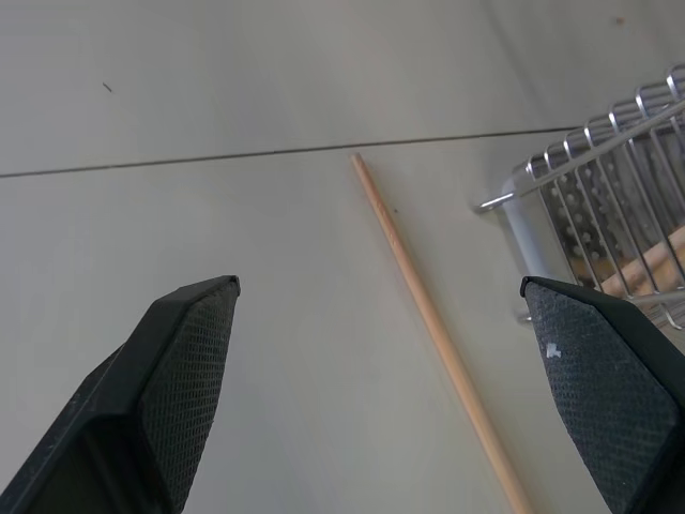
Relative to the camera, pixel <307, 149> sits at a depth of 7.4 inches.
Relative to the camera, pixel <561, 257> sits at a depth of 8.4 inches.
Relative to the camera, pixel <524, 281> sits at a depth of 4.1 inches.
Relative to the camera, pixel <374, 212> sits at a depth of 7.4 inches.
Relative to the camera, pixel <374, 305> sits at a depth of 6.9 inches.
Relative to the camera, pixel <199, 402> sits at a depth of 3.1 inches.
